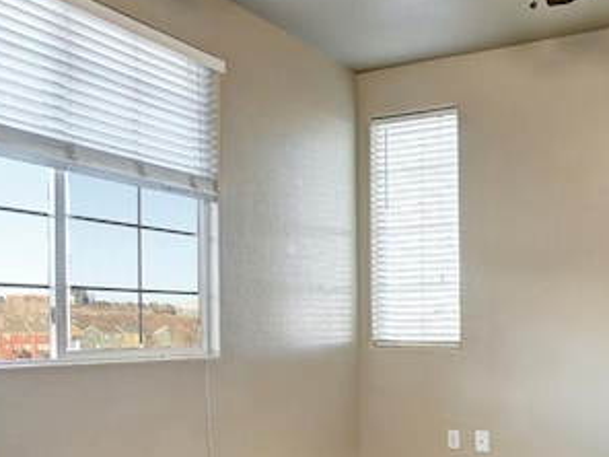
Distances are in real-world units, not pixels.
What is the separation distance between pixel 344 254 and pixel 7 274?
2218mm

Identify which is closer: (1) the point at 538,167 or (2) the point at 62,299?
(2) the point at 62,299

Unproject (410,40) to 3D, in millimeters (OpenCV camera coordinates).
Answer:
(628, -1080, 4209)

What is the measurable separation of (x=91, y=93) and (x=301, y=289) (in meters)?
1.60

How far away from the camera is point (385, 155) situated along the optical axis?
15.3ft

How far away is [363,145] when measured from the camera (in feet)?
15.6

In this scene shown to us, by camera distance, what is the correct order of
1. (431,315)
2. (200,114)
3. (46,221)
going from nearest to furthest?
(46,221), (200,114), (431,315)

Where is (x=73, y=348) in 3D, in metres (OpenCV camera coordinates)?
(-0.92, 0.49, 2.97)

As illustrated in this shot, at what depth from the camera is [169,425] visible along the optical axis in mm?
3266

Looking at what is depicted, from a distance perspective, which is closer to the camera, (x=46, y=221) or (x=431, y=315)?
(x=46, y=221)

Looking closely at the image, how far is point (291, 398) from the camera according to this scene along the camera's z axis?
156 inches

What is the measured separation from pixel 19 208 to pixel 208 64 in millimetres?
1218

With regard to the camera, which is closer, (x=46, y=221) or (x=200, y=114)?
(x=46, y=221)

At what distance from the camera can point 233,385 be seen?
3615 mm

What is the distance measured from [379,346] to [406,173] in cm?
113

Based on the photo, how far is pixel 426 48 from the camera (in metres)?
4.33

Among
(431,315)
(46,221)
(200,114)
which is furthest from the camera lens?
(431,315)

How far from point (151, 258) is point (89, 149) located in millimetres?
560

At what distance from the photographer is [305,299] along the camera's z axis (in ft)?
13.7

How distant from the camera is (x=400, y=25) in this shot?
4003 millimetres

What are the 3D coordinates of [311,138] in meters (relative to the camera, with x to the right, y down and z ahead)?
(0.06, -0.52, 4.33)

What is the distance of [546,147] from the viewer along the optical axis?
159 inches

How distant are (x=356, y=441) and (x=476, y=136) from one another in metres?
2.08
